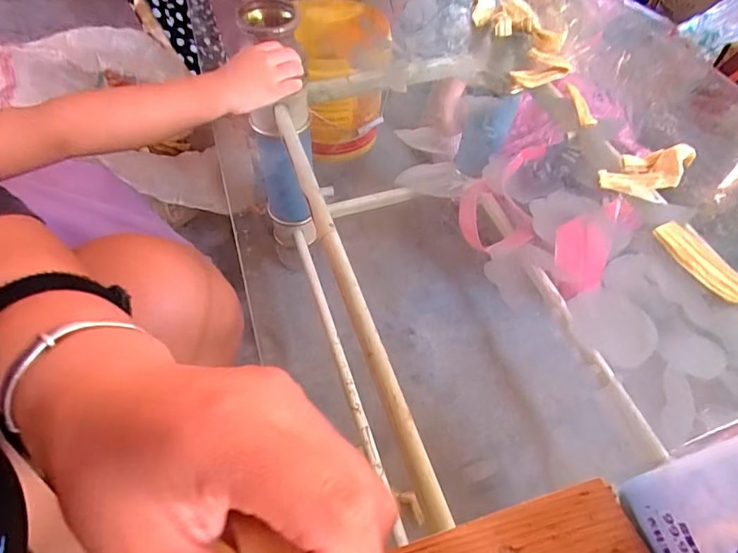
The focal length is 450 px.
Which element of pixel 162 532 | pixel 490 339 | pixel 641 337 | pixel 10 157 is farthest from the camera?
pixel 490 339

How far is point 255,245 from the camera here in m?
0.91

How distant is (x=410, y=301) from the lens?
0.81 meters

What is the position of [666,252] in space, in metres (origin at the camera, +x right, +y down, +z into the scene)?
(0.207, -0.017, 0.313)

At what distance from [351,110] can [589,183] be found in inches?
25.83

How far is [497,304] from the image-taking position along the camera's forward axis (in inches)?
31.60

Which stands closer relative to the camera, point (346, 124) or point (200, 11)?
point (200, 11)

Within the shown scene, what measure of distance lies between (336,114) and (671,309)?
2.487 ft

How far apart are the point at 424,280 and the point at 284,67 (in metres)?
0.52

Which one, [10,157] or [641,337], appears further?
[10,157]

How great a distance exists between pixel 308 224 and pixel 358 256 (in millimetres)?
195

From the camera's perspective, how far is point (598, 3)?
117.5cm

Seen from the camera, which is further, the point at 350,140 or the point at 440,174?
the point at 350,140

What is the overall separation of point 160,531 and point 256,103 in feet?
1.10

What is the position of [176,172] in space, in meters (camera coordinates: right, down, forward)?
(-0.325, -0.175, 0.759)

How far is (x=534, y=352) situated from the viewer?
0.75 meters

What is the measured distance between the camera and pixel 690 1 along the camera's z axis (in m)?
1.40

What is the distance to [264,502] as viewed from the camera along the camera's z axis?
115 millimetres

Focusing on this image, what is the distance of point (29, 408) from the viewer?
16.2cm

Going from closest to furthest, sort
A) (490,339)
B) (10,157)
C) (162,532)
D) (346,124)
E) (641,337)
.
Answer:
(162,532), (641,337), (10,157), (490,339), (346,124)

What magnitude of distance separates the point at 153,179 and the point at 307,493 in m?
0.71

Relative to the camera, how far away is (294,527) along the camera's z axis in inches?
4.40

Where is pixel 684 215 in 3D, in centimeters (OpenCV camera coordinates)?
(23.6, -4.6, 33.7)
